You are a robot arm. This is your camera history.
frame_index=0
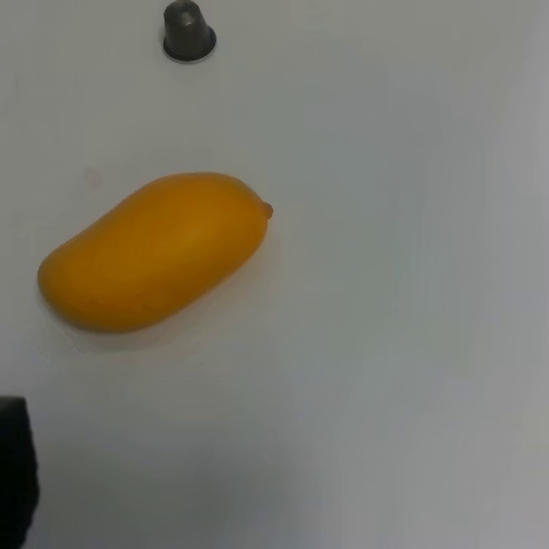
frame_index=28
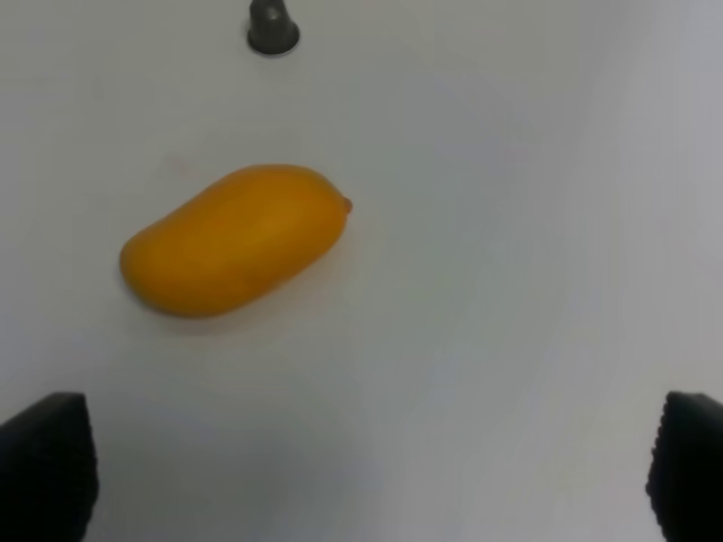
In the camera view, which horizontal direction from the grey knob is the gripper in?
Right.
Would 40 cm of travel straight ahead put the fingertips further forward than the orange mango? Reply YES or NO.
YES.
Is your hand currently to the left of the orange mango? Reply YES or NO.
NO.
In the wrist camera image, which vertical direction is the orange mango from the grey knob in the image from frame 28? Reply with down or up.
Down.
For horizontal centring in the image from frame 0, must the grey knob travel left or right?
Right.
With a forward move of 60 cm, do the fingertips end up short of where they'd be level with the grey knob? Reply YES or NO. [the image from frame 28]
NO.
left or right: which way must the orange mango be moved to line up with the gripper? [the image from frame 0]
Right.
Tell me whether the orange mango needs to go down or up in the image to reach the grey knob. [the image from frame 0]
Up.
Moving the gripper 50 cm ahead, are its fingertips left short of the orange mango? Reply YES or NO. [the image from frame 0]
NO.
